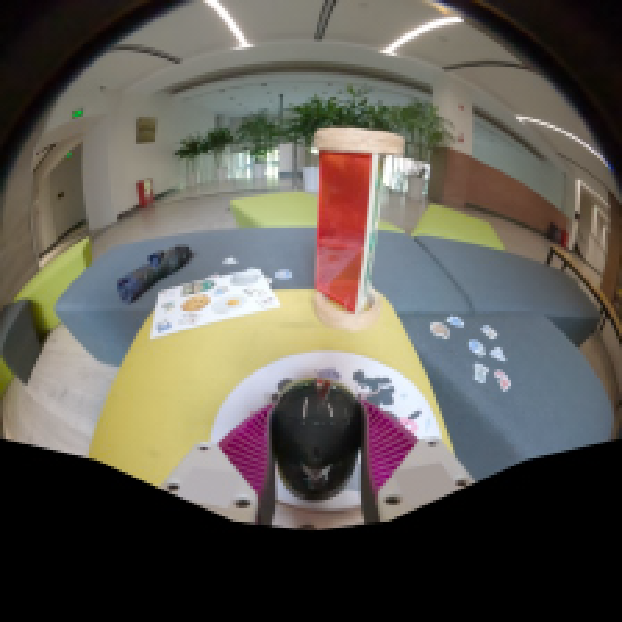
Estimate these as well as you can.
more distant: the point at (470, 154) or the point at (220, 115): point at (220, 115)
more distant: the point at (317, 251) or the point at (215, 381): point at (317, 251)
more distant: the point at (140, 359) or the point at (309, 187): point at (309, 187)
the point at (167, 442) z distance from camera (m): 0.187
est. distance the point at (215, 381) to the point at (220, 115) (m): 7.212
